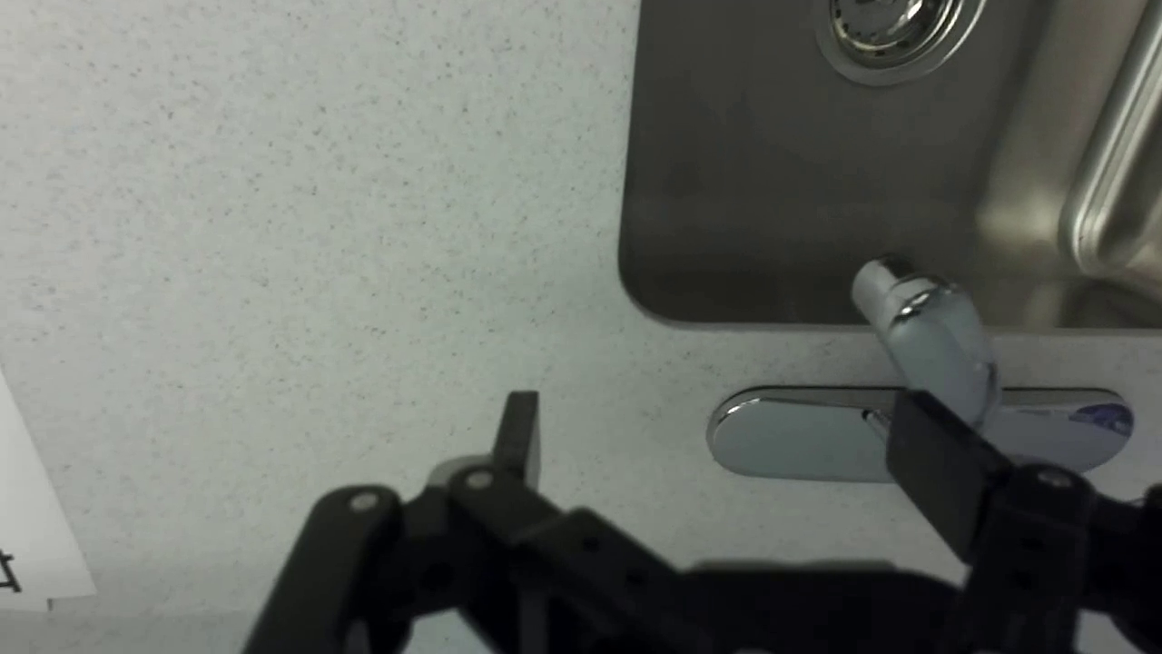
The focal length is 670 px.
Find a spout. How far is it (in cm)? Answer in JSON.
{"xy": [939, 351], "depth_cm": 18.9}
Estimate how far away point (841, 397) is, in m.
0.374
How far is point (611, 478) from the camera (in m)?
0.395
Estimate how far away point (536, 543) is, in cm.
9.2
